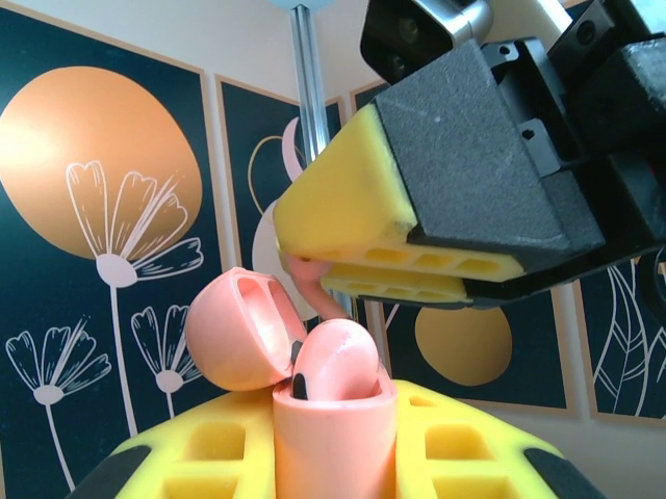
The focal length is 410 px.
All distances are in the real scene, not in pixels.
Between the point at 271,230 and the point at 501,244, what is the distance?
0.698m

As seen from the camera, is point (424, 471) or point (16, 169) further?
point (16, 169)

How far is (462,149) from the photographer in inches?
3.73

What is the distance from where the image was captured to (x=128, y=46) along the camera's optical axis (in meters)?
0.584

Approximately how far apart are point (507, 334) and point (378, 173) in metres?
0.682

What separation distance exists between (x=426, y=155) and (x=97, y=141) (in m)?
0.562

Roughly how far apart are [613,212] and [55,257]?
0.549m

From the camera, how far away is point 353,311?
875mm

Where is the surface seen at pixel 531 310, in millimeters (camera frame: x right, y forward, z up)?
(326, 667, -95)

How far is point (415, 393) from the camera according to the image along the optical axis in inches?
3.16

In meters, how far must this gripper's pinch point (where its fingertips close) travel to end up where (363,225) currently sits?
0.041

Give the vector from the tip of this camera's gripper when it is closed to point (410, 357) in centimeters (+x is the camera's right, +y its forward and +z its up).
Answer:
(15.4, 70.8, -17.1)

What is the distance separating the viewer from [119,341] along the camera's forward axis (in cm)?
52.8

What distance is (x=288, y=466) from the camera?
6.5 centimetres

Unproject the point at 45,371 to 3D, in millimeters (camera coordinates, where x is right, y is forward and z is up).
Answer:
(-322, 459, -135)

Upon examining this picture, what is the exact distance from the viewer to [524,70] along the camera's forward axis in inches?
4.48

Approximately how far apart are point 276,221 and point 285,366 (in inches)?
1.86

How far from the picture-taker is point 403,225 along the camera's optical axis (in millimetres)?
89

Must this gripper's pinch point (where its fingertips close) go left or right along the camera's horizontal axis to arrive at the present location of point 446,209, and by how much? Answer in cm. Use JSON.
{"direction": "right", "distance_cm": 2.4}

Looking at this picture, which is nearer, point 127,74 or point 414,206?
point 414,206

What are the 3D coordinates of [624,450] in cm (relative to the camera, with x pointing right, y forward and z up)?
(43.1, 59.7, -29.2)

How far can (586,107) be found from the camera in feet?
0.337

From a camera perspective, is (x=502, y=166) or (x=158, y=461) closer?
(x=158, y=461)

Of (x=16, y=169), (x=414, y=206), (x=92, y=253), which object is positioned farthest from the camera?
(x=92, y=253)

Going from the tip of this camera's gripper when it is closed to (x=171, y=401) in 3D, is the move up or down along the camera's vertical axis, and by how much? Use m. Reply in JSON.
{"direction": "down", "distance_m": 0.176}

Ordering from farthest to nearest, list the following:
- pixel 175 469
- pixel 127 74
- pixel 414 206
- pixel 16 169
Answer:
pixel 127 74 → pixel 16 169 → pixel 414 206 → pixel 175 469

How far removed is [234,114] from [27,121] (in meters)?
0.327
